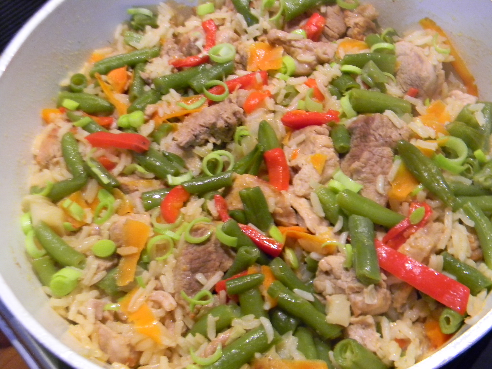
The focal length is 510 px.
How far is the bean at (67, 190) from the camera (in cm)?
27.8
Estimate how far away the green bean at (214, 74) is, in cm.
28.5
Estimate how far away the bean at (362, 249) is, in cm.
22.4
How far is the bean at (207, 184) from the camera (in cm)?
24.9
